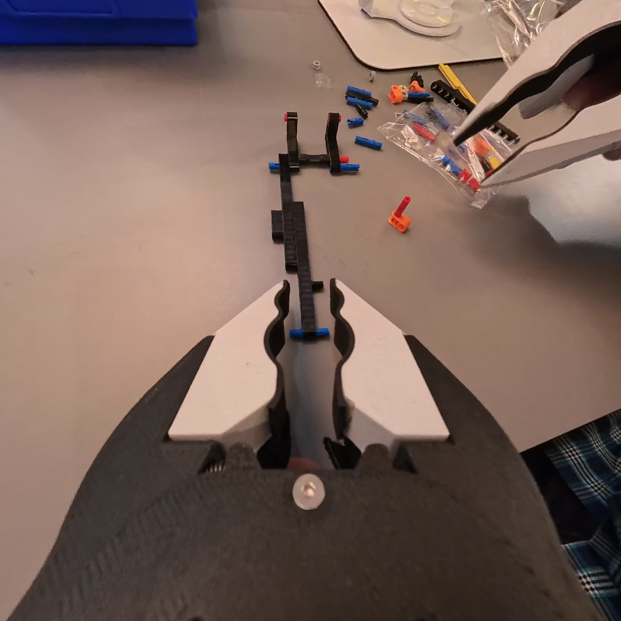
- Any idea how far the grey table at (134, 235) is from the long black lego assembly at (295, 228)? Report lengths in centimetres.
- ~10.8 centimetres
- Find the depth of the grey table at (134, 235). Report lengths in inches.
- ~6.9 inches
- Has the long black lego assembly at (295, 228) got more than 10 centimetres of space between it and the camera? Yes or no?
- yes
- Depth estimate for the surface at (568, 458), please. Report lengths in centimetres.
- ~18.6 centimetres
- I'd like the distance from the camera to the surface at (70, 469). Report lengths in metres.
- ~0.125 metres
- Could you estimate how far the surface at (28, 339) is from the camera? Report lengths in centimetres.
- ~14.5 centimetres
